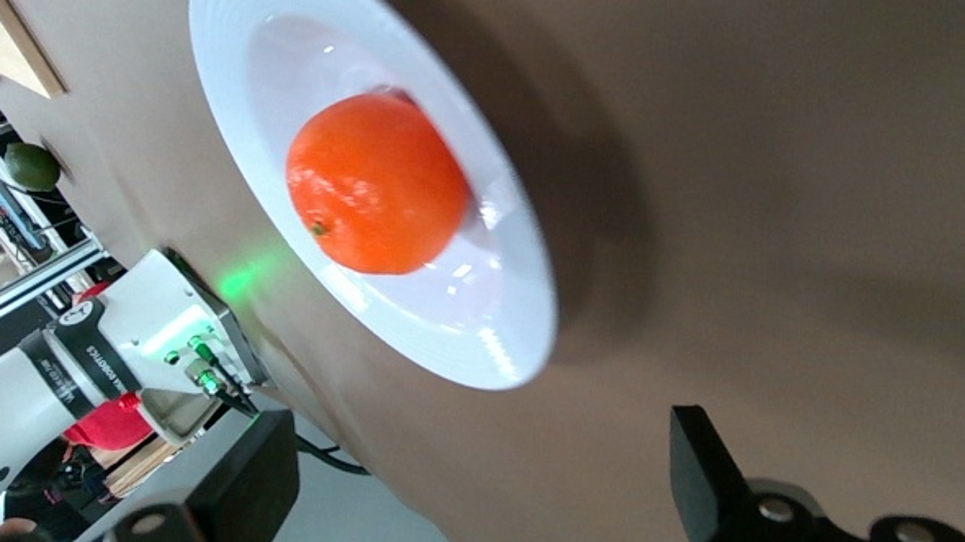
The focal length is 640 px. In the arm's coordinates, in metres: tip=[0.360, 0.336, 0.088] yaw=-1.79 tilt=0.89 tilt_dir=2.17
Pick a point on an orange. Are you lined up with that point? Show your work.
Orange: pixel (377, 182)
Going straight down, the gripper lands at: (662, 226)
Offset right in the image ~ -0.091 m
Offset up in the image ~ 0.002 m
Image right, in the arm's axes = (cos(yaw), sin(yaw)) = (cos(-1.79), sin(-1.79)) = (-0.217, -0.976)
Image up, in the arm's axes = (-sin(yaw), cos(yaw)) = (0.976, -0.217)
Move = offset right * image right + offset up * image up = -0.091 * (-0.217, -0.976) + 0.002 * (0.976, -0.217) = (0.022, 0.088) m
Goal = tip + move = (0.360, 0.336) + (0.022, 0.088) = (0.382, 0.424) m
Distance to move = sqrt(0.022**2 + 0.088**2) = 0.091 m
Lined up (within 0.02 m)? 0.091 >= 0.02, so no
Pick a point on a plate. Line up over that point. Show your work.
Plate: pixel (291, 35)
Going straight down, the gripper lands at: (662, 226)
Offset right in the image ~ -0.168 m
Offset up in the image ~ 0.026 m
Image right, in the arm's axes = (cos(yaw), sin(yaw)) = (cos(-1.79), sin(-1.79)) = (-0.217, -0.976)
Image up, in the arm's axes = (-sin(yaw), cos(yaw)) = (0.976, -0.217)
Move = offset right * image right + offset up * image up = -0.168 * (-0.217, -0.976) + 0.026 * (0.976, -0.217) = (0.062, 0.158) m
Goal = tip + move = (0.360, 0.336) + (0.062, 0.158) = (0.422, 0.494) m
Distance to move = sqrt(0.062**2 + 0.158**2) = 0.170 m
Lined up already (within 0.02 m)? 0.170 >= 0.02, so no
